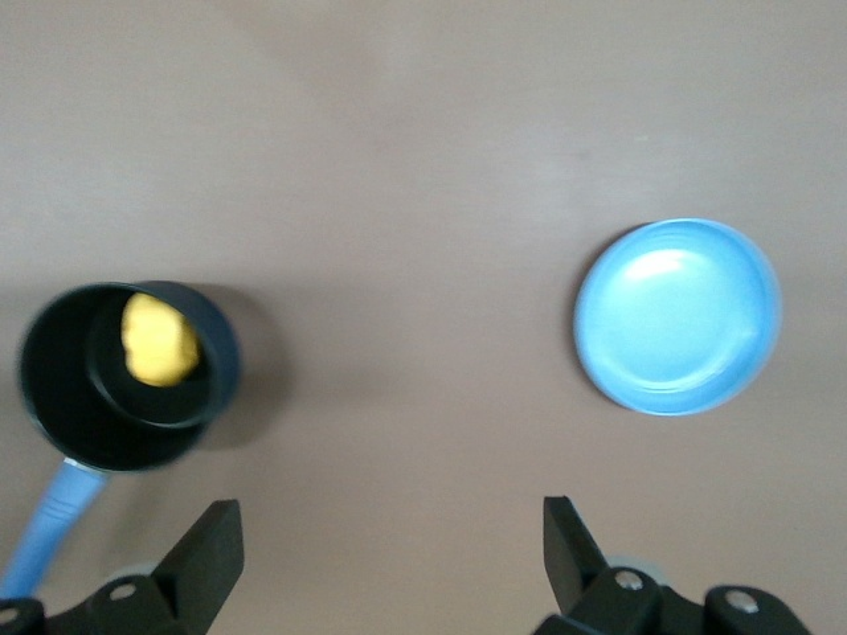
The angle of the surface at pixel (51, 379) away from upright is 7 degrees.
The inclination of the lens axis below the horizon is 81 degrees.
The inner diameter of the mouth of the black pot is 6.4 inches.
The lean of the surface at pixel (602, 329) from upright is 70 degrees.
